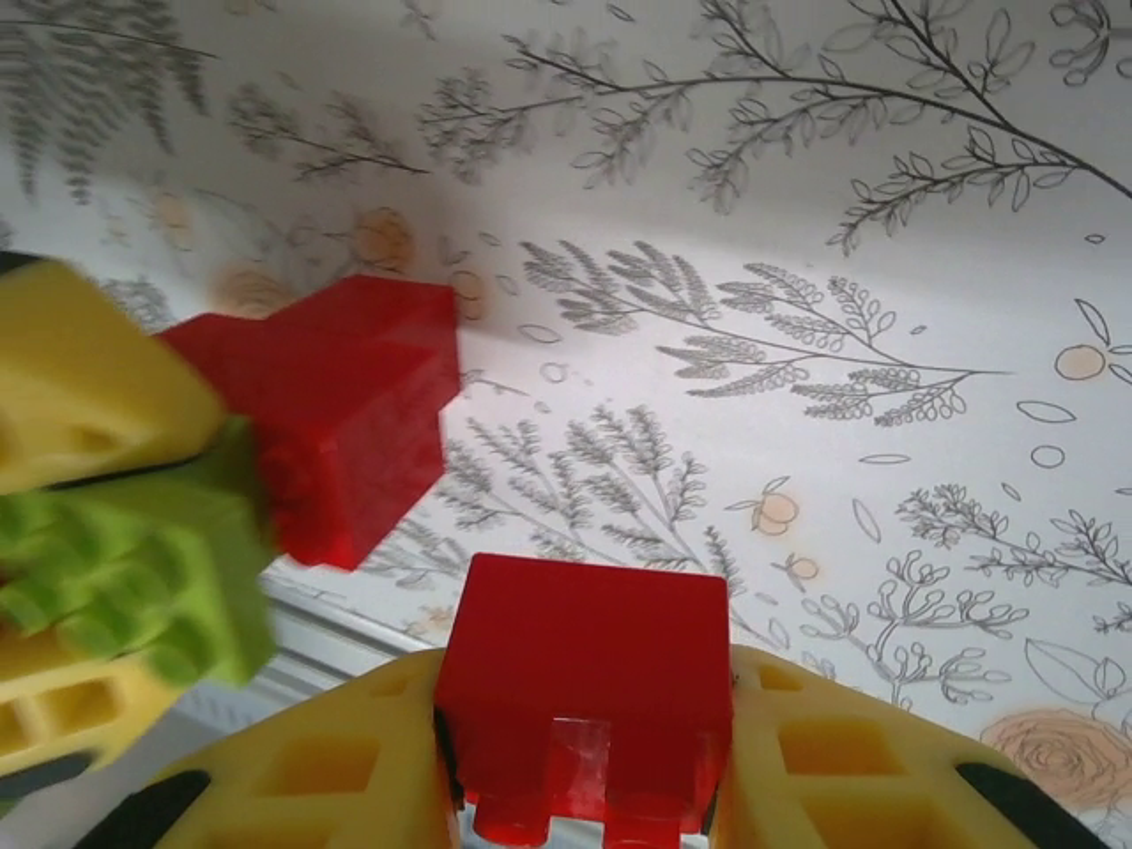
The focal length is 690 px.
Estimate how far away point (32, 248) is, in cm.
23.2
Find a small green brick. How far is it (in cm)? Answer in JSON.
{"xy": [147, 561], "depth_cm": 9.5}
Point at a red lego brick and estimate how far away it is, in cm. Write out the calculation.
Location: (588, 708)
Edge pixels: (435, 693), (731, 722)
Apparent span = √((731 - 435)² + (722 - 693)²) = 297 px
Physical span ≈ 3.2 cm
Distance from the camera = focal length × physical span / apparent span = 690 × 3.2 / 297 = 7.4 cm
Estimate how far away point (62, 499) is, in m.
0.099
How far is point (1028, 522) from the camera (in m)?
0.161
